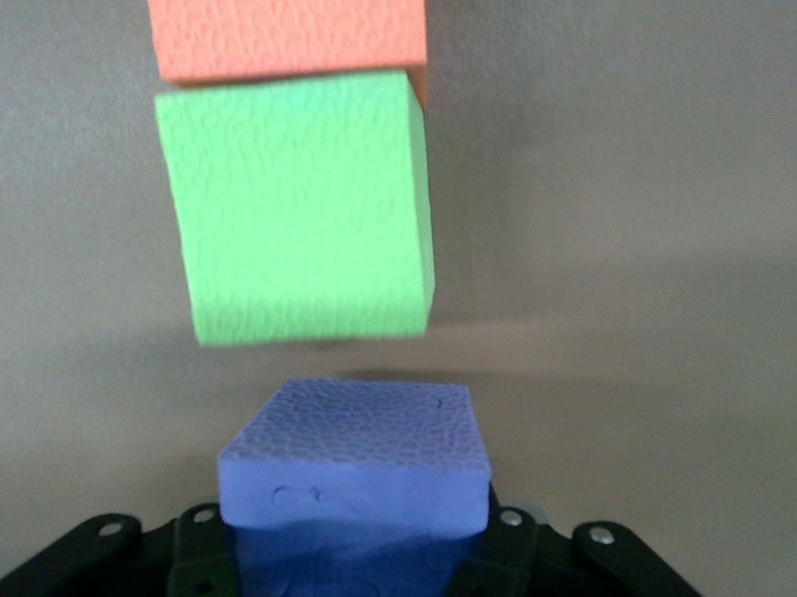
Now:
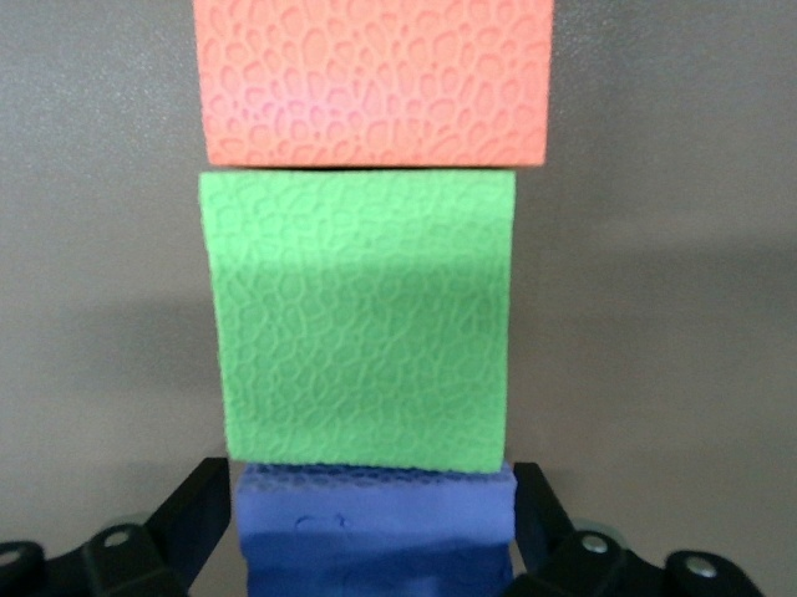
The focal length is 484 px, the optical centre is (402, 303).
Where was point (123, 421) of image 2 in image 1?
[106, 352]
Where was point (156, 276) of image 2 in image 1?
[130, 215]
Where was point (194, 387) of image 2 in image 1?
[168, 316]
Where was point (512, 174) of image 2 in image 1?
[404, 73]
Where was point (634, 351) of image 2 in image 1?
[554, 262]
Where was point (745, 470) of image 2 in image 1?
[659, 367]
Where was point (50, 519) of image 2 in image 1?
[42, 450]
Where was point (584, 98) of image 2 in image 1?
[493, 38]
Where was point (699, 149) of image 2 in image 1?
[594, 79]
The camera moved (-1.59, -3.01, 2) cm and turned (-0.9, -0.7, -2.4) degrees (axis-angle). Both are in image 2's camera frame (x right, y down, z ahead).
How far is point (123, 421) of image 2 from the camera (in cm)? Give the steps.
In image 1: (106, 352)
Lens distortion: small
Corrected for the turn = (106, 352) rotated by (0.9, 0.7, 2.4) degrees = (113, 332)
Shift in y = 332 − 421 = -89 px
Pixels from centre = 332 − 303 = 29 px
Depth = (focal length × move down − pixels from centre × move ahead) / shift = (484 × (-3.01) − 29 × 2) / (-89) = (-1456.84 − 58) / (-89) = -1514.84 / (-89) = 17.0 cm
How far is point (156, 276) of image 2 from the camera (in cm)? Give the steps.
In image 1: (130, 215)
Lens distortion: small
Corrected for the turn = (130, 215) rotated by (0.9, 0.7, 2.4) degrees = (141, 197)
Shift in y = 197 − 276 = -79 px
Pixels from centre = 197 − 303 = -106 px
Depth = (focal length × move down − pixels from centre × move ahead) / shift = (484 × (-3.01) − (-106) × 2) / (-79) = (-1456.84 − (-212)) / (-79) = -1244.84 / (-79) = 15.8 cm
